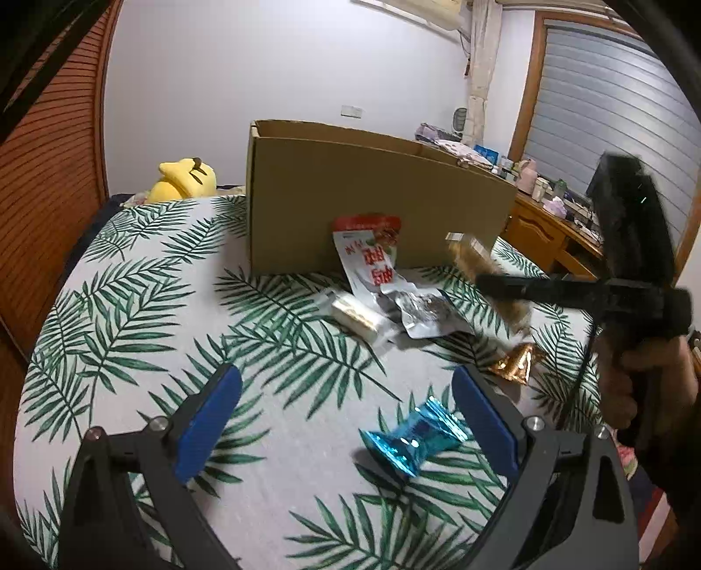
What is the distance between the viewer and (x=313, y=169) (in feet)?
0.62

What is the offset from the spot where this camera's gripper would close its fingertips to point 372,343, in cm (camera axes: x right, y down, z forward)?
(1.8, 0.4, 6.6)

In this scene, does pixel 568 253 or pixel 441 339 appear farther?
pixel 568 253

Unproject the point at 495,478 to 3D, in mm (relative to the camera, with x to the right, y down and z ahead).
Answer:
(91, 116, 118)

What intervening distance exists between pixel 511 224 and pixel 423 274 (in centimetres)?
141.4

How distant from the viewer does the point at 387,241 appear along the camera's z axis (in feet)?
0.82

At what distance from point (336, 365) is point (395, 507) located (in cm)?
10.1

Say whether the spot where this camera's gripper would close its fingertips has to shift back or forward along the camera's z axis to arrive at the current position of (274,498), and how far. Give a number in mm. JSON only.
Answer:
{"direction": "back", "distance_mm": 31}

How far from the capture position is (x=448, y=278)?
0.30 meters

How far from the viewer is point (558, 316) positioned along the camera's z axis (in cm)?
28.7

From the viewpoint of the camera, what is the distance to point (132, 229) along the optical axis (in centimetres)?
26.5

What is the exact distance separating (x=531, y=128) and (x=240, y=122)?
216.3 centimetres

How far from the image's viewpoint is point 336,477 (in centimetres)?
11.6

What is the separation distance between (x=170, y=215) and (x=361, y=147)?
28.5cm

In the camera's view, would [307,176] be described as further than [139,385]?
Yes

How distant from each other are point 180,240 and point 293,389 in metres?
0.23

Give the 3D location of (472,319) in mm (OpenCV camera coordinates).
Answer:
(123, 29, 247)

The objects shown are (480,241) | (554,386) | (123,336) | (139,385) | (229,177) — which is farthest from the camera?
(229,177)

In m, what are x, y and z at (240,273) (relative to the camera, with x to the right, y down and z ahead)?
(-0.101, -0.016, 0.237)

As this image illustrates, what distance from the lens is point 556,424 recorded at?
152 mm

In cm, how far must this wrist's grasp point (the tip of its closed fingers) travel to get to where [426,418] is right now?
6.2

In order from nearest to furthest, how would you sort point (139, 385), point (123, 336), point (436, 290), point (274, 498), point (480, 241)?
point (274, 498) → point (139, 385) → point (123, 336) → point (436, 290) → point (480, 241)

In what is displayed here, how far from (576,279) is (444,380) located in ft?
0.38

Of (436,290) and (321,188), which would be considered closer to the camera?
(321,188)

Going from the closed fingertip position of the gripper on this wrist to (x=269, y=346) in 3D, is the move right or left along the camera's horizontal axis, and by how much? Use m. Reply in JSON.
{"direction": "left", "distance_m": 0.055}

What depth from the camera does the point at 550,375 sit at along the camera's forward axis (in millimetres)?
199

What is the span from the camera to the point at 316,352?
0.600 ft
